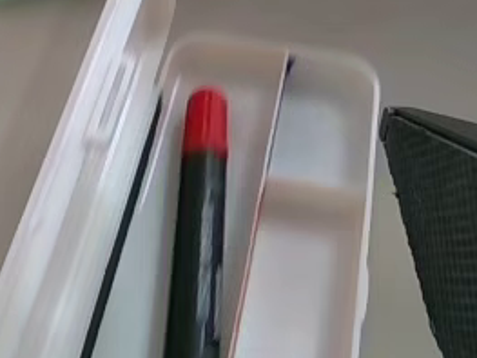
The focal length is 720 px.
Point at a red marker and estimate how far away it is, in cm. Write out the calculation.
Pixel: (189, 282)
Opposite edges: (173, 256), (222, 258)
Apparent span = √((222 - 173)² + (258 - 256)²) = 49 px
Physical span ≈ 1.6 cm
Distance from the camera = focal length × physical span / apparent span = 720 × 1.6 / 49 = 23.5 cm
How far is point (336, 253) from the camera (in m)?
0.25
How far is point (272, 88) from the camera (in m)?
0.29
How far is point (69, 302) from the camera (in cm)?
23.7
